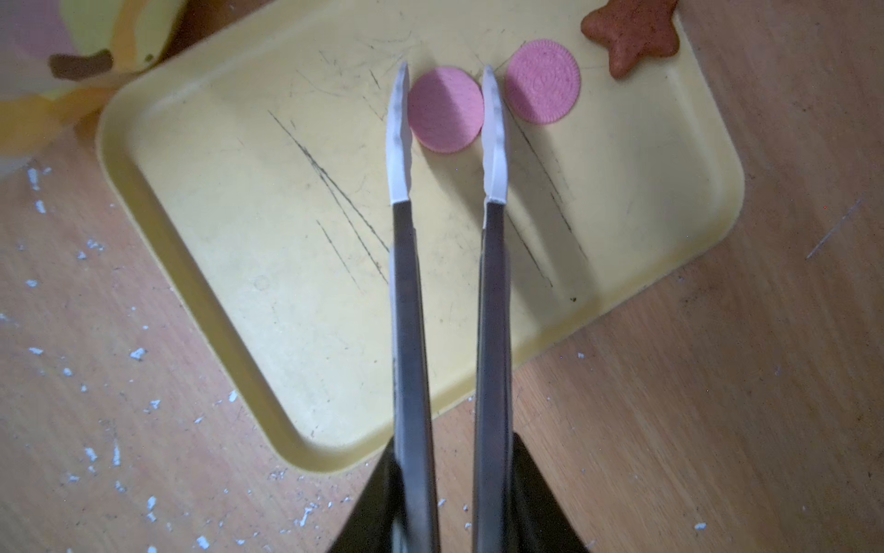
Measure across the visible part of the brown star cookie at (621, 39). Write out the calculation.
Real size: about 4.7 cm
Edge pixels: (589, 39), (678, 39)
Size in the image = 678 - 589 = 89 px
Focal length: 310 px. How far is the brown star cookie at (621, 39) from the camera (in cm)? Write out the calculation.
Distance from the camera = focal length * real size / size in the image = 310 * 4.7 / 89 = 16.4 cm
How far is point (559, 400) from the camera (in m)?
0.192
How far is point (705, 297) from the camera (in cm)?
19.4
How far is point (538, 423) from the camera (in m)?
0.191
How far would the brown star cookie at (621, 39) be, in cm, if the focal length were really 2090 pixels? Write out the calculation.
Distance from the camera = focal length * real size / size in the image = 2090 * 4.7 / 89 = 110.4 cm
